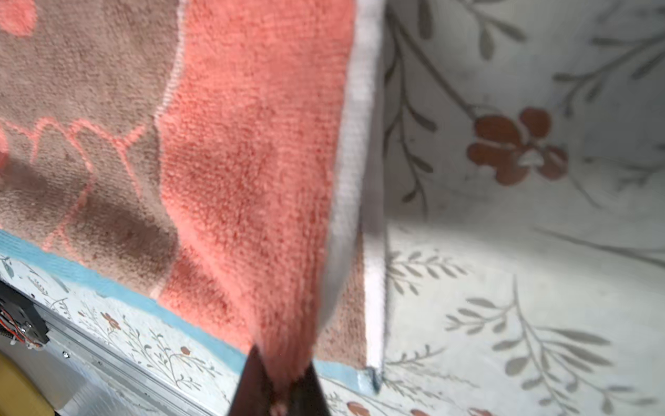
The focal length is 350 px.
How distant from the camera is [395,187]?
3.89 inches

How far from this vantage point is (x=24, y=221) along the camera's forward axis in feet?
0.45

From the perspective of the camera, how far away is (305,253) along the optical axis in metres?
0.09

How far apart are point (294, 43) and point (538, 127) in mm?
53

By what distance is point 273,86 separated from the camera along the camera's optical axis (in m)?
0.08

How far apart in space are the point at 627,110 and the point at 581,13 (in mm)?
19

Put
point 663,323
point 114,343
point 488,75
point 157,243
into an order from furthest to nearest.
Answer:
1. point 114,343
2. point 157,243
3. point 663,323
4. point 488,75

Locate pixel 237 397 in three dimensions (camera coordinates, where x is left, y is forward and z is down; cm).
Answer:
(2.0, 7.6, 3.6)

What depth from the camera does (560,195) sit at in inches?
3.37

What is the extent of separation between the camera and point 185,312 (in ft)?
0.42

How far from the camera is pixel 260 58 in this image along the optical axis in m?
0.07

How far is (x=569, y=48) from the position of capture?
68 millimetres

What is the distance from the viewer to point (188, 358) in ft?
0.77

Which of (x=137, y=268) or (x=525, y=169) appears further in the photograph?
(x=137, y=268)

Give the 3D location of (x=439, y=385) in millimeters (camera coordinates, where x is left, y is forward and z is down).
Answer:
(-37, 145, 59)

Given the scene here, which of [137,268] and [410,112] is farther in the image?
[137,268]

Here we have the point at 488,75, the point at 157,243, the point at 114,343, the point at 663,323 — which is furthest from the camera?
the point at 114,343

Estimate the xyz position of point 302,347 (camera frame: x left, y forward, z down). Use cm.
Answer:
(0.8, 8.7, 3.0)

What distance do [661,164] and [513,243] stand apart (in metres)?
0.03

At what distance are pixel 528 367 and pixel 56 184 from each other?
18.0 cm

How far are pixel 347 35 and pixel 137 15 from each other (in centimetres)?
5.1

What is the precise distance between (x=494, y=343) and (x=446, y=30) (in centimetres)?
9.0

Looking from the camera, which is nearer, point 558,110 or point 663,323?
point 558,110
